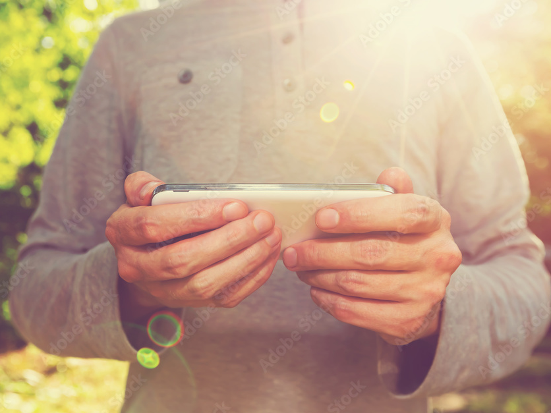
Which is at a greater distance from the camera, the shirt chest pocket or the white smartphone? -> shirt chest pocket
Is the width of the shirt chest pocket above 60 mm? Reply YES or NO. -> YES
